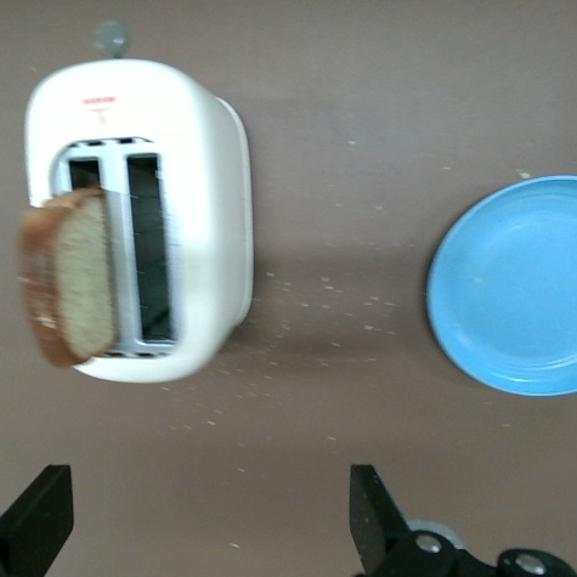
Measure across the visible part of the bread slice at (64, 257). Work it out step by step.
True size ~ 10.0 cm
Opposite edges: (59, 195), (73, 365)
Size in the image = sqrt((73 - 59)**2 + (365 - 195)**2) = 171 px
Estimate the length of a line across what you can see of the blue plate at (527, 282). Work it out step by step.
True size ~ 19.6 cm
Opposite edges: (527, 180), (527, 394)
Size in the image = 394 - 180 = 214 px
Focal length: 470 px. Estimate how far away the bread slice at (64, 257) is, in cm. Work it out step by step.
Distance = focal length * true size / size in the image = 470 * 10.0 / 171 = 27.5 cm
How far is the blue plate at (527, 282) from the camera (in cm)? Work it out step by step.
Distance = focal length * true size / size in the image = 470 * 19.6 / 214 = 43.0 cm
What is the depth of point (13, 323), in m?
0.528
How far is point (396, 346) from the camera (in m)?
0.467
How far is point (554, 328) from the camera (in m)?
0.433
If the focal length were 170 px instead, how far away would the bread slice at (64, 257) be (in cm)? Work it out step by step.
Distance = focal length * true size / size in the image = 170 * 10.0 / 171 = 9.9 cm
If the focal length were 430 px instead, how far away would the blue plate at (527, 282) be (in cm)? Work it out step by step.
Distance = focal length * true size / size in the image = 430 * 19.6 / 214 = 39.4 cm
